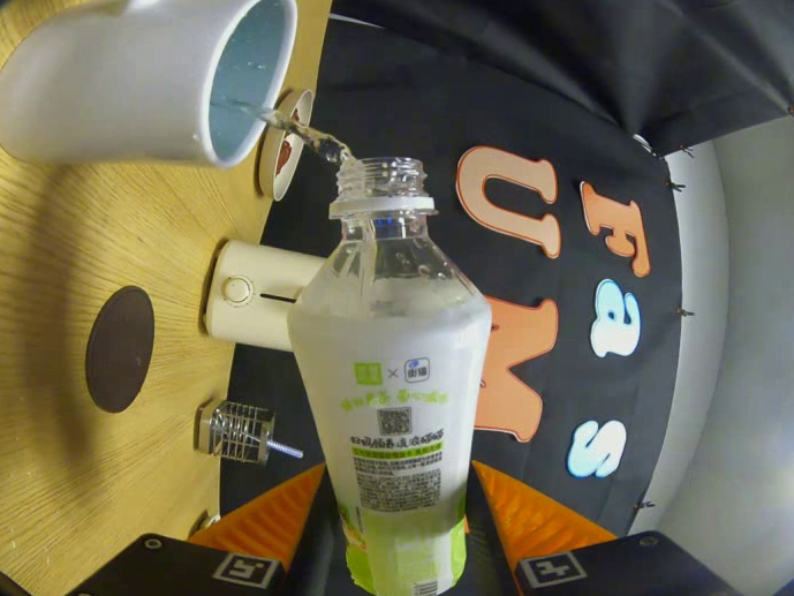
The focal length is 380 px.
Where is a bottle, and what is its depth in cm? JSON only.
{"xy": [391, 314], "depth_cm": 8.7}
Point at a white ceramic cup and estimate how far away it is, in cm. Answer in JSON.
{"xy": [141, 80], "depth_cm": 4.7}
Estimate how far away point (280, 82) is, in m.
0.101
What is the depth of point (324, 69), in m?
0.731
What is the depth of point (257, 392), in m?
0.617
